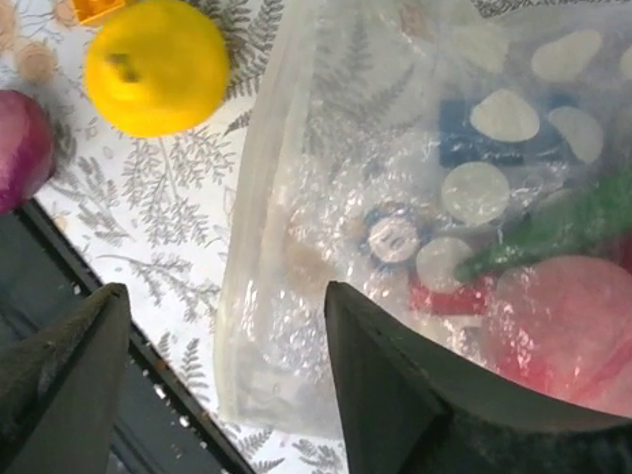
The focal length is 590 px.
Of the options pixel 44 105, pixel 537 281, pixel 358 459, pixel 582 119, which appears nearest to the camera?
pixel 358 459

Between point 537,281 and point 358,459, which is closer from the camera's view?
point 358,459

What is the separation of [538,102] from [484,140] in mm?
32

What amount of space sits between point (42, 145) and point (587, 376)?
29.2cm

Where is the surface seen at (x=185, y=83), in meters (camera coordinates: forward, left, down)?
(0.282, 0.064, -0.075)

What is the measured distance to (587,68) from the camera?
0.311 meters

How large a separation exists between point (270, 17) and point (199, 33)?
0.171ft

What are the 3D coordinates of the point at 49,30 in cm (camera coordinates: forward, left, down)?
(34.1, 16.4, -12.8)

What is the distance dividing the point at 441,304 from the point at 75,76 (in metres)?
0.252

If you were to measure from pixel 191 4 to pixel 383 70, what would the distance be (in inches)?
4.52

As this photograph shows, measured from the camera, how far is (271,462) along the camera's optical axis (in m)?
0.386

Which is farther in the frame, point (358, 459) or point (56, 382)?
point (358, 459)

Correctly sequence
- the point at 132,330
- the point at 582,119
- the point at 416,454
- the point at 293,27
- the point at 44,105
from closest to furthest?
1. the point at 416,454
2. the point at 293,27
3. the point at 582,119
4. the point at 44,105
5. the point at 132,330

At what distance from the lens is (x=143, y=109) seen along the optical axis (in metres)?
0.273

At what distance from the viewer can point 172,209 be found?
35.6 centimetres

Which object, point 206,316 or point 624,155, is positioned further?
point 206,316

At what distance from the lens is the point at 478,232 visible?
0.300m

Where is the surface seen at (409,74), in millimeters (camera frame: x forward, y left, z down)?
(322, -48, -87)

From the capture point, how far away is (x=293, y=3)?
22.9 centimetres

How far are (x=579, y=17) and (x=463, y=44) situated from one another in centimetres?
5.4

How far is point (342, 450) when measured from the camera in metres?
0.376

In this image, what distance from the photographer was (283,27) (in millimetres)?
231

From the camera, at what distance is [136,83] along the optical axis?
263 mm
